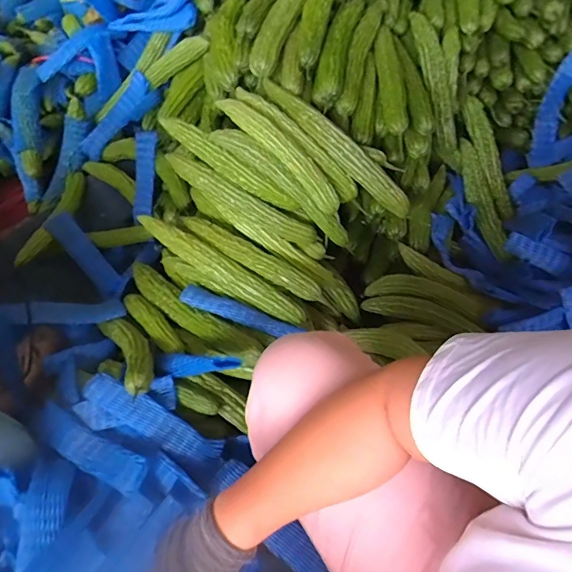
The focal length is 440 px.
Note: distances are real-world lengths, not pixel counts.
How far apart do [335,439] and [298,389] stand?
7.5 cm

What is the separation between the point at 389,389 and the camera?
38.9cm

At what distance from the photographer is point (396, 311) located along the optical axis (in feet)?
2.818

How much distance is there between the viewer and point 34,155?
1043 mm

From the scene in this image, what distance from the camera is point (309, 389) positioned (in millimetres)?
465

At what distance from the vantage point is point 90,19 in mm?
1068

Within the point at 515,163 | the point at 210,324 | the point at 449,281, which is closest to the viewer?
the point at 210,324

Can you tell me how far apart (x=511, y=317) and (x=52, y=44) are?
1296 mm

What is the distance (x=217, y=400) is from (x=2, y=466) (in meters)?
0.324

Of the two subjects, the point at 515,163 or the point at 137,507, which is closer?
the point at 137,507

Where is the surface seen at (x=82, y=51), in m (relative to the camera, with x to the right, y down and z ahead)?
(-0.474, -0.545, 1.030)

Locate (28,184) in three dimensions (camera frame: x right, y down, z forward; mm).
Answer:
(-637, -251, 1097)

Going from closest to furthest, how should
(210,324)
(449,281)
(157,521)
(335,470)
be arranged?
(335,470), (157,521), (210,324), (449,281)

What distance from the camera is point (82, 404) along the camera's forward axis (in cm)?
74.2

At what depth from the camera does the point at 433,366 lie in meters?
0.343

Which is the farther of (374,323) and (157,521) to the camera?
(374,323)

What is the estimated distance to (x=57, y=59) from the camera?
1034 mm

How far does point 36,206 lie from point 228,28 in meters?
0.635

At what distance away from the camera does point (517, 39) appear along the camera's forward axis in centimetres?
92.3

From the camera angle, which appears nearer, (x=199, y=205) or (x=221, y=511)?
(x=221, y=511)

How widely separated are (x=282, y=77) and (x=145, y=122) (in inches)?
15.15

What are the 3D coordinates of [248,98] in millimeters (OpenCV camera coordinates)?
(-65, -328, 777)

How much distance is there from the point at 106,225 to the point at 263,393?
0.697m
